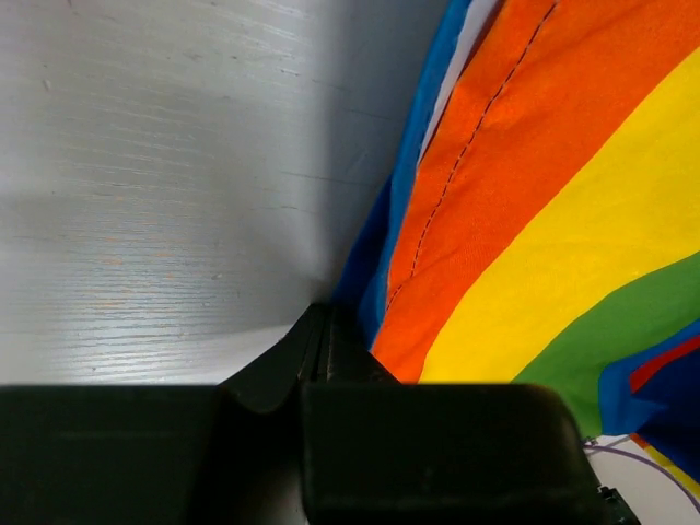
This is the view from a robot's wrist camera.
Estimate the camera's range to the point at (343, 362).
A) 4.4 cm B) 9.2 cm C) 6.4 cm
B)

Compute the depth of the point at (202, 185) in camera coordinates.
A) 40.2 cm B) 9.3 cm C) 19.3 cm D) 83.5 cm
B)

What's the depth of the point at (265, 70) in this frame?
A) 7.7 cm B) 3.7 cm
A)

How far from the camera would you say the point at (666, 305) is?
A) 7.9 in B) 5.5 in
A)

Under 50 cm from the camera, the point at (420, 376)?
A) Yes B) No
A)

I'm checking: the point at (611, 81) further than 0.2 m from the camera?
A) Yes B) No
B)

